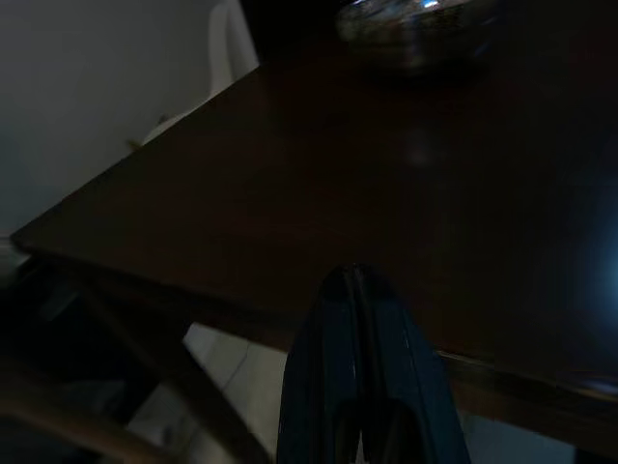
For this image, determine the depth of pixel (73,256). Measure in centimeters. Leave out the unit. 32.0
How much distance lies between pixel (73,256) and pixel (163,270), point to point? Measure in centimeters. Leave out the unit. 10.4
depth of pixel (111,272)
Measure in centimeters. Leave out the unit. 29.6
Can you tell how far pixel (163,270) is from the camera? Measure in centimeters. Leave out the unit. 27.3
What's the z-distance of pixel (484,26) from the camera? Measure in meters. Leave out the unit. 0.372
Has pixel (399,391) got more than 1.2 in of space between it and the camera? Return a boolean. True
